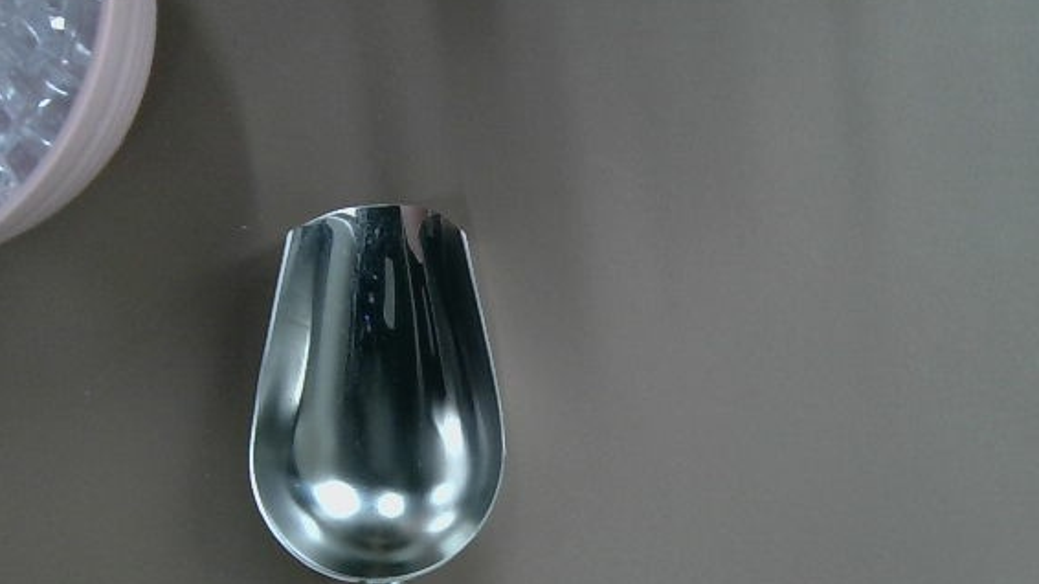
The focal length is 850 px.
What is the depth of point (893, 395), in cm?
35.3
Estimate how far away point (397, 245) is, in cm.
33.6
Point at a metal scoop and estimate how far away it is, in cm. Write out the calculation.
Location: (375, 425)
Edges: (256, 497), (480, 525)
Size in pixels = sqrt((480 - 256)^2 + (525 - 497)^2) = 226 px
Physical size: about 8.6 cm
Depth = focal length * physical size / size in pixels = 850 * 8.6 / 226 = 32.3 cm
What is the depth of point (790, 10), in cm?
33.2
